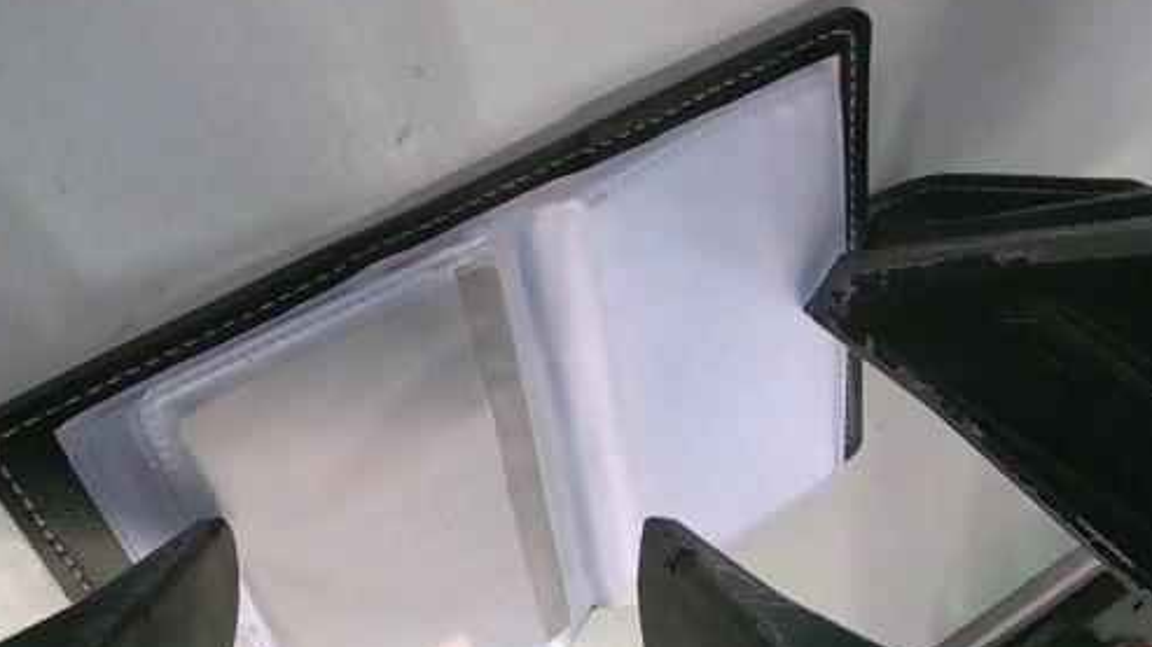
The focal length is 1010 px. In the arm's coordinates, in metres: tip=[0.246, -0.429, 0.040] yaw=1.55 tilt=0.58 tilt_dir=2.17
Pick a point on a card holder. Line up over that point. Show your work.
Card holder: pixel (538, 370)
Spot straight below the gripper: (371, 467)
Error right in the image ≈ 0.033 m
Error up in the image ≈ 0.010 m
Image right, in the arm's axes = (cos(yaw), sin(yaw)) = (cos(1.55), sin(1.55)) = (0.021, 1.000)
Image up, in the arm's axes = (-sin(yaw), cos(yaw)) = (-1.000, 0.021)
Move = error right * image right + error up * image up = 0.033 * (0.021, 1.000) + 0.010 * (-1.000, 0.021) = (-0.009, 0.033) m
New position = tip + move = (0.246, -0.429) + (-0.009, 0.033) = (0.237, -0.396) m
Length of the move = sqrt((-0.009)^2 + 0.033^2) = 0.034 m
Already lined up (within 0.02 m)? 0.034 >= 0.02, so no
